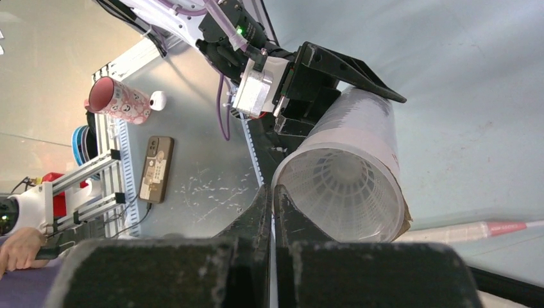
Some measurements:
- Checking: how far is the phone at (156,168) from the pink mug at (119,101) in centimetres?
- approx 17.8 centimetres
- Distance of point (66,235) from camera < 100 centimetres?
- yes
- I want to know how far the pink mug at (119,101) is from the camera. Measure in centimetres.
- It's 64.0 centimetres away.
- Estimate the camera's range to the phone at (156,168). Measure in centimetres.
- The phone at (156,168) sits about 67.3 centimetres away.
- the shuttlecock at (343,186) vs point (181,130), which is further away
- Point (181,130), by depth.
